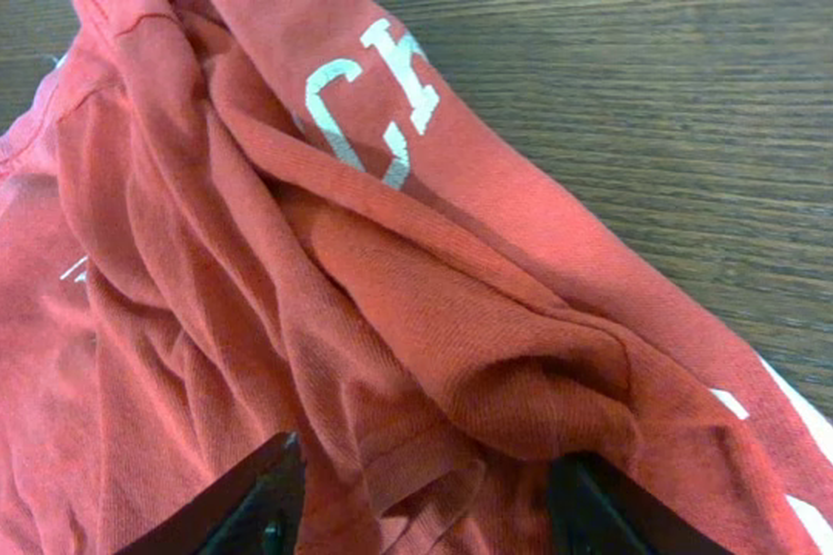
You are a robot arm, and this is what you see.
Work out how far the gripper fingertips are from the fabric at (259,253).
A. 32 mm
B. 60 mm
B
